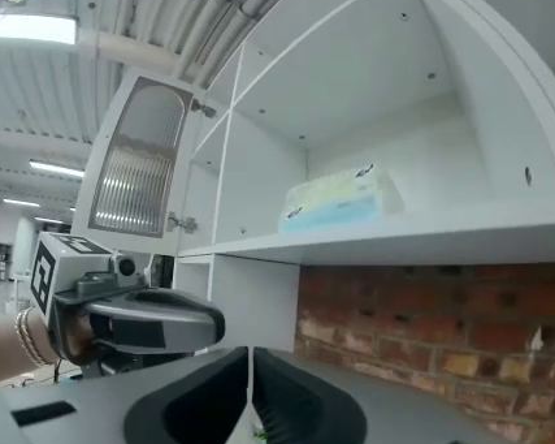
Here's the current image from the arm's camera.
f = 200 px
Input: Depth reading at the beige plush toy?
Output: Beige plush toy not visible
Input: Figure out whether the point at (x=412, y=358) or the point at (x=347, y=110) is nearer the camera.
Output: The point at (x=412, y=358)
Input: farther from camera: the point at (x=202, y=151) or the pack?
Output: The point at (x=202, y=151)
